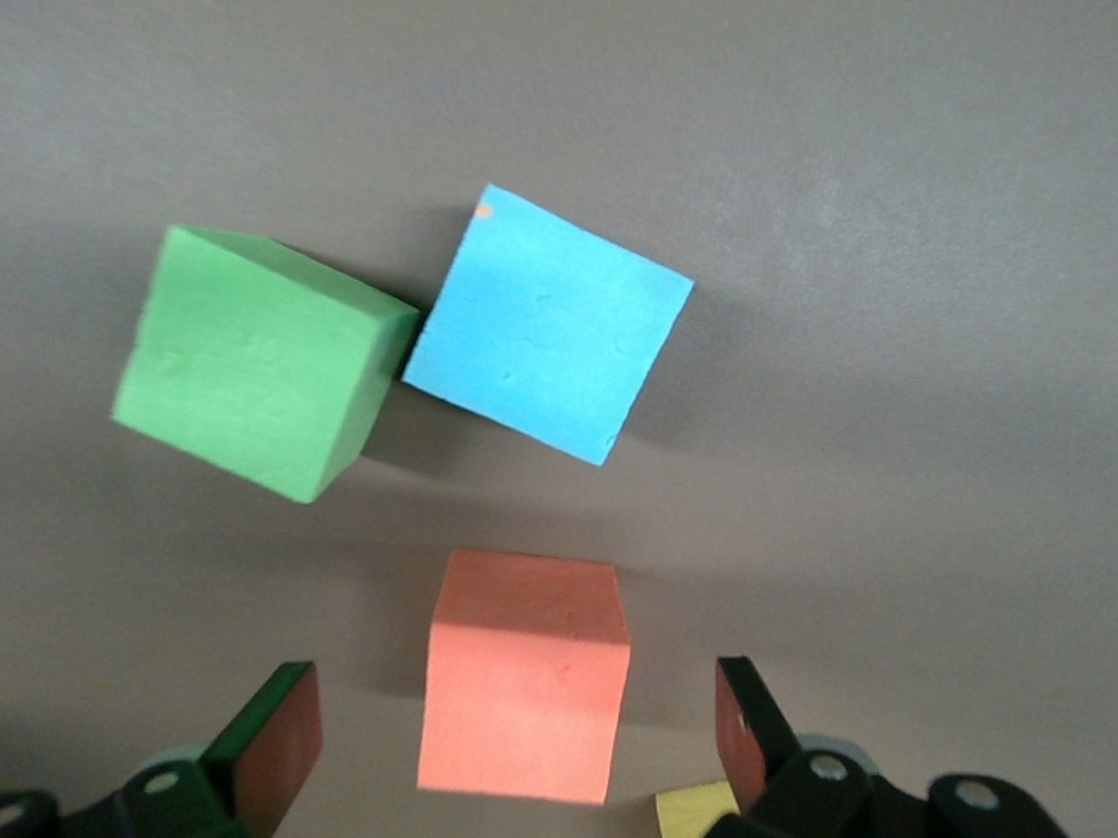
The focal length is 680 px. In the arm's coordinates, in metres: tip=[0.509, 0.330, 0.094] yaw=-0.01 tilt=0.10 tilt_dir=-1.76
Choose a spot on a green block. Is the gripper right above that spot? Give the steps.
Green block: at (266, 362)
Going straight down, the gripper lands at: (536, 524)
Gap right in the picture ~ -0.071 m
Gap up in the picture ~ 0.070 m
Picture right, in the arm's axes = (cos(yaw), sin(yaw)) = (cos(-0.01), sin(-0.01)) = (1.000, -0.010)
Picture up, in the arm's axes = (-sin(yaw), cos(yaw)) = (0.010, 1.000)
Move = gap right * picture right + gap up * picture up = -0.071 * (1.000, -0.010) + 0.070 * (0.010, 1.000) = (-0.070, 0.071) m
Goal = tip + move = (0.509, 0.330) + (-0.070, 0.071) = (0.439, 0.401) m
Distance to move = sqrt((-0.070)**2 + 0.071**2) = 0.100 m
Lined up (within 0.02 m)? 0.100 >= 0.02, so no
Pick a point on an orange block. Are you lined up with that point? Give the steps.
Orange block: at (530, 638)
Going straight down, the gripper lands at: (536, 524)
Gap right in the picture ~ 0.001 m
Gap up in the picture ~ -0.015 m
Picture right, in the arm's axes = (cos(yaw), sin(yaw)) = (cos(-0.01), sin(-0.01)) = (1.000, -0.010)
Picture up, in the arm's axes = (-sin(yaw), cos(yaw)) = (0.010, 1.000)
Move = gap right * picture right + gap up * picture up = 0.001 * (1.000, -0.010) + (-0.015) * (0.010, 1.000) = (0.001, -0.015) m
Goal = tip + move = (0.509, 0.330) + (0.001, -0.015) = (0.510, 0.315) m
Distance to move = sqrt(0.001**2 + (-0.015)**2) = 0.015 m
Lined up (within 0.02 m)? 0.015 < 0.02, so yes
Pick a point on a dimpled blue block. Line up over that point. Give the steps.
Dimpled blue block: at (549, 323)
Going straight down, the gripper lands at: (536, 524)
Gap right in the picture ~ 0.008 m
Gap up in the picture ~ 0.080 m
Picture right, in the arm's axes = (cos(yaw), sin(yaw)) = (cos(-0.01), sin(-0.01)) = (1.000, -0.010)
Picture up, in the arm's axes = (-sin(yaw), cos(yaw)) = (0.010, 1.000)
Move = gap right * picture right + gap up * picture up = 0.008 * (1.000, -0.010) + 0.080 * (0.010, 1.000) = (0.009, 0.080) m
Goal = tip + move = (0.509, 0.330) + (0.009, 0.080) = (0.518, 0.410) m
Distance to move = sqrt(0.009**2 + 0.080**2) = 0.081 m
Lined up before the move (within 0.02 m)? 0.081 >= 0.02, so no
